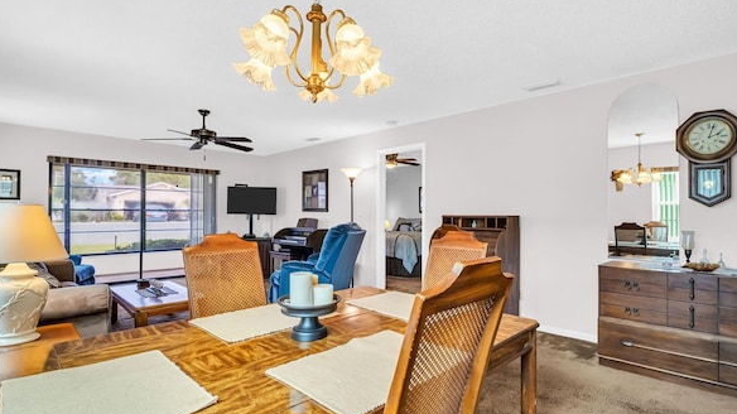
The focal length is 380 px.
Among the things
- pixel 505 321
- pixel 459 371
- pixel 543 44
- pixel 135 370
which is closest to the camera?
pixel 459 371

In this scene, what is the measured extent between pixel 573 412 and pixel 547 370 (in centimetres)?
58

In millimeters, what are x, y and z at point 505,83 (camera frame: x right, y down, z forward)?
(1245, -1115, 3397)

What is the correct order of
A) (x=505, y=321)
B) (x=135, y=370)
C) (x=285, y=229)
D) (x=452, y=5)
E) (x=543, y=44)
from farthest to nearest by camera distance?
(x=285, y=229) > (x=543, y=44) > (x=452, y=5) > (x=505, y=321) > (x=135, y=370)

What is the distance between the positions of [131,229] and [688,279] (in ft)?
25.1

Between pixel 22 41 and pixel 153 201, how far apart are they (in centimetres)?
452

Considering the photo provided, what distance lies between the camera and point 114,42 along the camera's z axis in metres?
2.65

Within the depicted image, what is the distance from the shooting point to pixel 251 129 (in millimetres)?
5377

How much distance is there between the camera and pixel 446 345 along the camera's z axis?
791 mm

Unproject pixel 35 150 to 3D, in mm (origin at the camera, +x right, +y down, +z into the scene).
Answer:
(-4694, -791, 5440)

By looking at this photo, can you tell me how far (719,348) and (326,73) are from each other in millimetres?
2953

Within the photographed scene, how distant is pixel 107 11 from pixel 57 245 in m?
1.41

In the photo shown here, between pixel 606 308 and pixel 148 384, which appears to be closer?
pixel 148 384

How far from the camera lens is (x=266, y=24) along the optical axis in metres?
1.50

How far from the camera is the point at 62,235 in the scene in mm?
5908

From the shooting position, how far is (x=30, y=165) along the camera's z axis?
5410 mm

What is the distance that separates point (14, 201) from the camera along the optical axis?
17.4ft

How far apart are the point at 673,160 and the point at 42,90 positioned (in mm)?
5758

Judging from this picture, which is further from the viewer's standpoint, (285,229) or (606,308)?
(285,229)

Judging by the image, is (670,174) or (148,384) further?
(670,174)

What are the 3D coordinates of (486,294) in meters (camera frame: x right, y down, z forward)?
(0.26, 0.19, 0.82)

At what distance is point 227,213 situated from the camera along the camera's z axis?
7.30 m

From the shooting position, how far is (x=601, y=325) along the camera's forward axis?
2.83 metres
